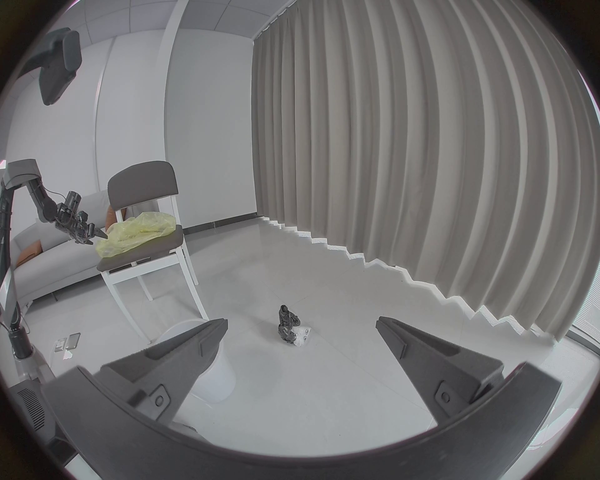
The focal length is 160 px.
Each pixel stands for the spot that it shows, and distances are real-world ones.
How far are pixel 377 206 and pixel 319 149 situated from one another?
710mm

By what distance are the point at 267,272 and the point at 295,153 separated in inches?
45.62

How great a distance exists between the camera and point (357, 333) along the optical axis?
646 millimetres

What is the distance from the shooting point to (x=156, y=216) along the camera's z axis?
0.538 metres

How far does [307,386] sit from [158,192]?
112.2 centimetres

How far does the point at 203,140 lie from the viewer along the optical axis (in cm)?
167.7

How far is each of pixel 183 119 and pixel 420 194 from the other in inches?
99.68

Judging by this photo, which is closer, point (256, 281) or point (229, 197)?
point (256, 281)

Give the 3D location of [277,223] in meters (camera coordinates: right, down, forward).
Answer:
(-0.306, -0.240, 2.233)

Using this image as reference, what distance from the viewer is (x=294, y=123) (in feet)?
4.709

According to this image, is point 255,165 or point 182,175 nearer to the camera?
point 182,175

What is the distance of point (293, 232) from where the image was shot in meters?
1.887

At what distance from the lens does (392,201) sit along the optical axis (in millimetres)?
953

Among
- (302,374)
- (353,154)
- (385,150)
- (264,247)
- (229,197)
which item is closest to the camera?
(302,374)

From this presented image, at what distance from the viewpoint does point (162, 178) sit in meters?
0.677

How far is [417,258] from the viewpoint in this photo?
2.893 feet

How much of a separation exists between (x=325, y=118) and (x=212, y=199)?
168.4cm

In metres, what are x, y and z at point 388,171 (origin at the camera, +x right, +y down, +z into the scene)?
(0.572, -0.445, 0.912)

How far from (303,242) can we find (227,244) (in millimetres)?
781

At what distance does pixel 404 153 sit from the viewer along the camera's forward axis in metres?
0.789

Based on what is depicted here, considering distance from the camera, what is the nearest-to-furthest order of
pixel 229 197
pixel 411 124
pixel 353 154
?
pixel 411 124 < pixel 353 154 < pixel 229 197

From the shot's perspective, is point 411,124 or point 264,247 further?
point 264,247

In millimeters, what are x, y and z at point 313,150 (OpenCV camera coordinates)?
(123, -772, 1287)
